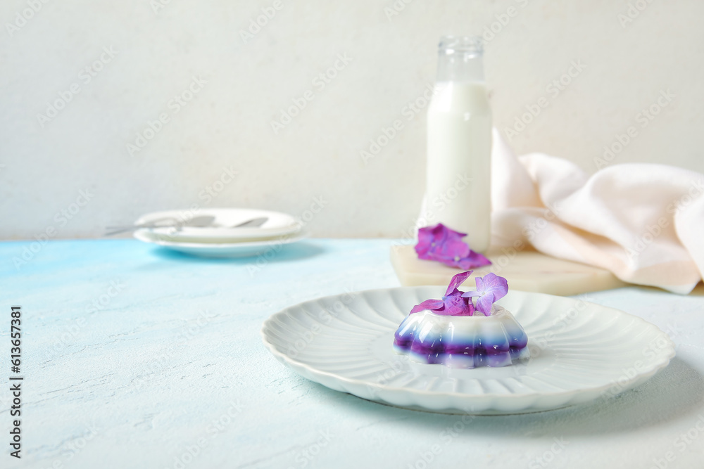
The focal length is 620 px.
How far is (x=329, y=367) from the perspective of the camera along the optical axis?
462 millimetres

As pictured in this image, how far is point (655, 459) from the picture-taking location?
1.19 feet

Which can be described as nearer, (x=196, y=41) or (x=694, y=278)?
(x=694, y=278)

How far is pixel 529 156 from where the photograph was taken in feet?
3.51

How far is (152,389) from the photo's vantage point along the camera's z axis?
0.47 meters

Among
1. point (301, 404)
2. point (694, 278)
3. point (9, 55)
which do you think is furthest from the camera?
point (9, 55)

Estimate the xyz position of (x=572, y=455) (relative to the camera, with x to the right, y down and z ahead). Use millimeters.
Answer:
(131, 132, 368)

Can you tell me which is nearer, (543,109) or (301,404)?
(301,404)

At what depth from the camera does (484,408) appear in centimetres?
38

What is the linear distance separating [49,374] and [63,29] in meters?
0.83

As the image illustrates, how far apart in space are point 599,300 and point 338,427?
0.49 meters

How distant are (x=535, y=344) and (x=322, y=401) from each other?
0.66ft

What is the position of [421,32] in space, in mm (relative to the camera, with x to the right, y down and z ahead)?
(130, -379, 1158)

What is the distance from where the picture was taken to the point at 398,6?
1.15 m

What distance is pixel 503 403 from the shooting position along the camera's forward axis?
38 cm

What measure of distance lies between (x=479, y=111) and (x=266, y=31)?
1.57ft

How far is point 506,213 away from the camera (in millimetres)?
972

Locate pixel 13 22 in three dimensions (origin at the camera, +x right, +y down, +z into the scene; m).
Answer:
(-0.60, -0.38, 1.10)

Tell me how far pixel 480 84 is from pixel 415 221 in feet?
1.29

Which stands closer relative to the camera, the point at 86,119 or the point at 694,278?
the point at 694,278

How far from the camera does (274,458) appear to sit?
1.20 feet

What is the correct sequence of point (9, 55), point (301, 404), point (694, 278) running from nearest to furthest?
point (301, 404)
point (694, 278)
point (9, 55)

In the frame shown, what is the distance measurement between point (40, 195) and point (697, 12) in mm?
1272
